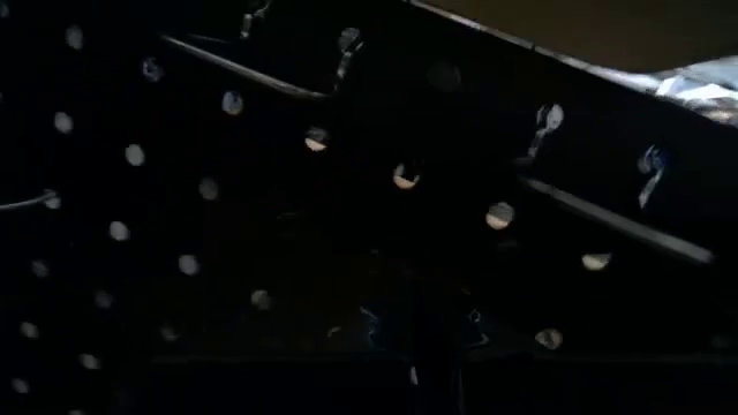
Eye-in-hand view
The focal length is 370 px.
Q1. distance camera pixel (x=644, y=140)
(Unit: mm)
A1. Around 108 mm

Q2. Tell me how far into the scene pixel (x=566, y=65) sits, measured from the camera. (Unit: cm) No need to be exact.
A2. Around 11 cm

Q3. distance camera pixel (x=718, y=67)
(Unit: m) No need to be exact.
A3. Around 0.11 m

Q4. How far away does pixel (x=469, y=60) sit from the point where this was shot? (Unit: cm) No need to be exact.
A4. Around 11 cm

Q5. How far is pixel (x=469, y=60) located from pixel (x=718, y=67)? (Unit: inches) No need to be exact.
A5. Around 3 in

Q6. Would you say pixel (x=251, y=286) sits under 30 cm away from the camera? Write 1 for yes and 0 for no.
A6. 1

